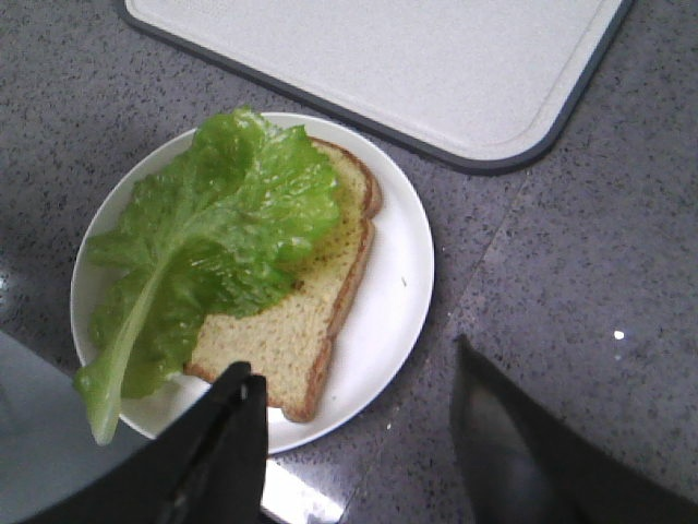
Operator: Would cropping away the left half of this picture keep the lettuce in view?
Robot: No
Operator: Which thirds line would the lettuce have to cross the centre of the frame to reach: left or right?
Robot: Right
